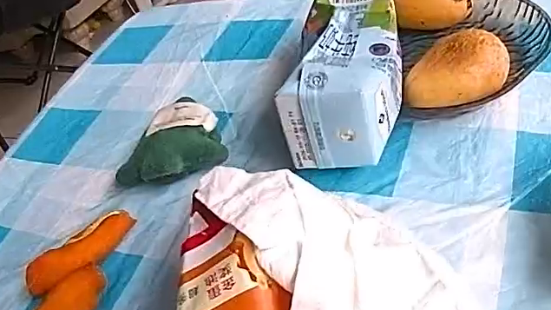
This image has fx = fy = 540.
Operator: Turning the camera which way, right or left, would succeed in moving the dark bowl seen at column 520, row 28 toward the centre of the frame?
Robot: right
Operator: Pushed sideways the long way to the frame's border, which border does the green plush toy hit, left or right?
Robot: right
